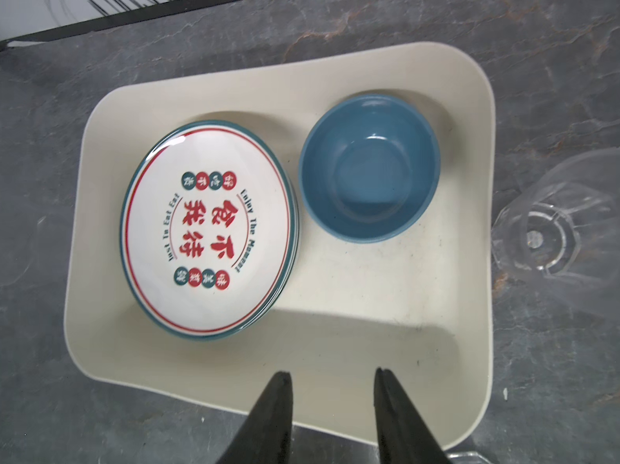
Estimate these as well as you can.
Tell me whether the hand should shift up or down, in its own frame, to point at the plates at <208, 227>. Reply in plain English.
For pointing at the plates at <208, 227>, the required vertical shift in gripper coordinates is down.
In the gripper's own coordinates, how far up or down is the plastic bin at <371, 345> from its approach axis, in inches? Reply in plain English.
The up/down offset of the plastic bin at <371, 345> from the tool axis, in the gripper frame, is 4.4in down.
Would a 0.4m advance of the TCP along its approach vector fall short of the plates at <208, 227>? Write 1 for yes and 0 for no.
0
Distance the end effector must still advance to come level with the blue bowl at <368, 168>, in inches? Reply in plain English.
Looking down the gripper's axis, the fingertips are behind the blue bowl at <368, 168> by 7.4in.
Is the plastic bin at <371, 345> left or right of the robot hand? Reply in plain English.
To grasp the plastic bin at <371, 345>, the jaws have to slide right.
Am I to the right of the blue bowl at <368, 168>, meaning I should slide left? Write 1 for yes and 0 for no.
0
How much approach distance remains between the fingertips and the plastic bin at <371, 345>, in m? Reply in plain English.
Moving straight along its axis, the tool tip reaches the level of the plastic bin at <371, 345> after 0.113m.
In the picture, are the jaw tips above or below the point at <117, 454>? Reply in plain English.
In the picture, the jaw tips are above the point at <117, 454>.
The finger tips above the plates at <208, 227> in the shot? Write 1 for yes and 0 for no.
0.
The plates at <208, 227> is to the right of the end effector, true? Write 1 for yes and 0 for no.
0
